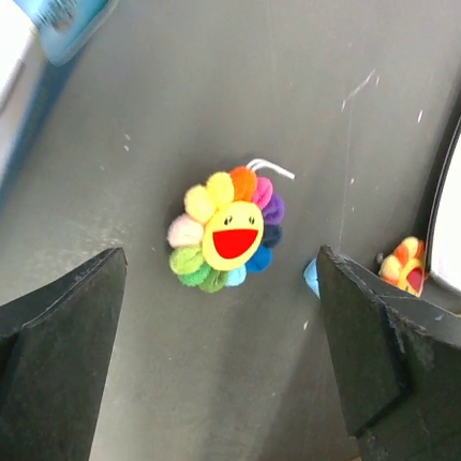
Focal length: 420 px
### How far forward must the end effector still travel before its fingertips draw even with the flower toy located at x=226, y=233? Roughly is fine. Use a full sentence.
Along where the gripper points, the separation between its tips and the flower toy located at x=226, y=233 is 5 cm.

